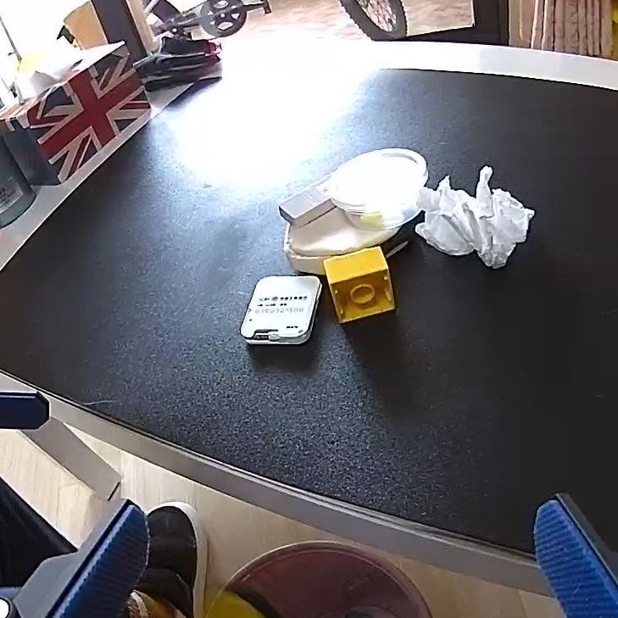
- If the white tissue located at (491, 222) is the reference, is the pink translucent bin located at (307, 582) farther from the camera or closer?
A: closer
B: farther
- B
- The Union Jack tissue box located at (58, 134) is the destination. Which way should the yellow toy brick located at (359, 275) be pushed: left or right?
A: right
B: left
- B
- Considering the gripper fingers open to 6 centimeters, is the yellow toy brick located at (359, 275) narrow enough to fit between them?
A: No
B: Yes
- B
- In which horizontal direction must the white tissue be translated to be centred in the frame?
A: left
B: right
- A
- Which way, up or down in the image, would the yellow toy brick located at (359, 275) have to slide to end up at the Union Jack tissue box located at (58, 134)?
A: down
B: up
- B
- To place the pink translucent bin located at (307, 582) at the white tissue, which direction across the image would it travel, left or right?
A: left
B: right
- B
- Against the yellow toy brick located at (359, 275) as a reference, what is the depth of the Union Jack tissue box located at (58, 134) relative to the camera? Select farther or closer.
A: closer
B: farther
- B
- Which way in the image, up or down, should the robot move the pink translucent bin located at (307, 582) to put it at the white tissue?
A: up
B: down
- A
